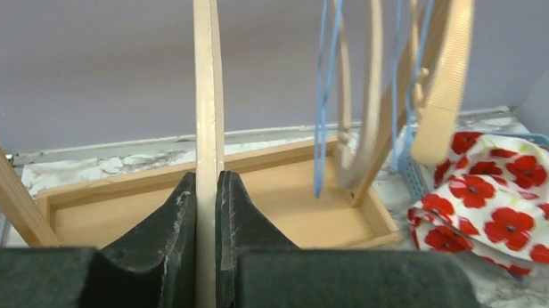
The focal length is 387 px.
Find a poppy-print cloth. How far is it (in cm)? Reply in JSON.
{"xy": [510, 199], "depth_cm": 57.6}
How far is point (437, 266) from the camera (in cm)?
3.5
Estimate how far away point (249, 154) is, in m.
0.733
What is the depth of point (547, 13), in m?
0.746
